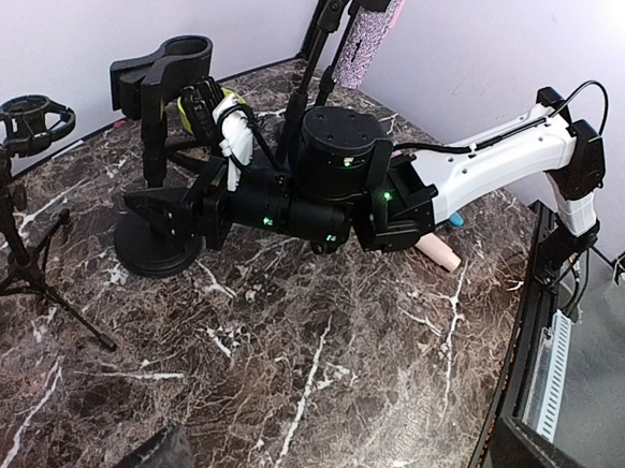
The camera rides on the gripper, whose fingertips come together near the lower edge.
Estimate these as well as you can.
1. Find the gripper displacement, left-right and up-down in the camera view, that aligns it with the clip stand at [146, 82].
Left: 13.9 cm, up: 10.9 cm
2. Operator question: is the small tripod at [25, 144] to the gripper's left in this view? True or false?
True
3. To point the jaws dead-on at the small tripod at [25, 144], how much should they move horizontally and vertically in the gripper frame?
Left: 25.5 cm, up: 8.0 cm
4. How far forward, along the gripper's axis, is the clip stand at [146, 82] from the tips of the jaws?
18.9 cm
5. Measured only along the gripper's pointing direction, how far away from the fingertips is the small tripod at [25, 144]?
17.0 cm
